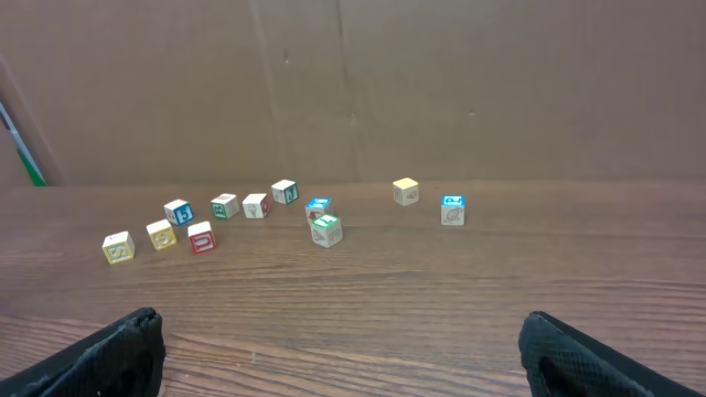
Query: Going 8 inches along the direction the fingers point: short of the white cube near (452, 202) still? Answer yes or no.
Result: yes
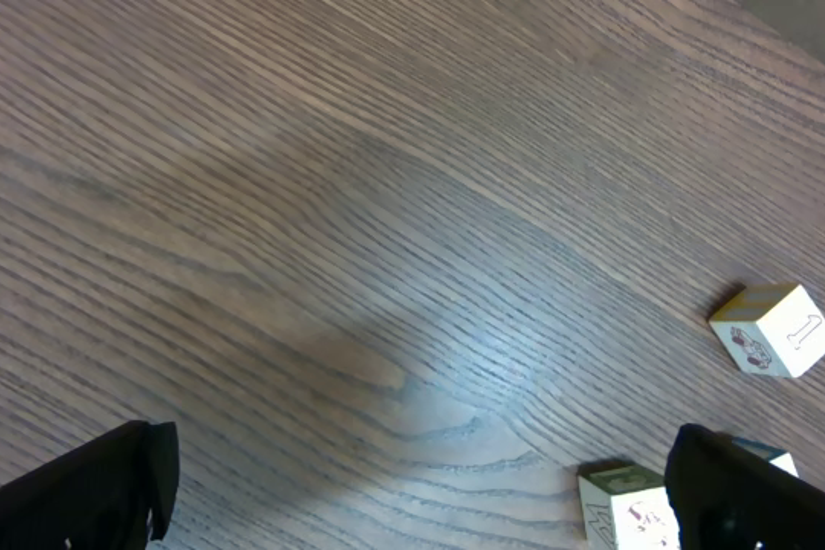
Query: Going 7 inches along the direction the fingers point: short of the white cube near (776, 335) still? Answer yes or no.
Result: no
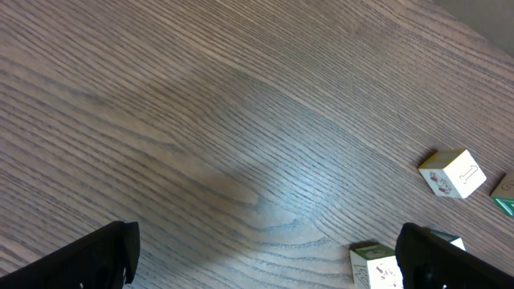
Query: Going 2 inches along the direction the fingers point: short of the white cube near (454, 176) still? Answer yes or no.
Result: yes
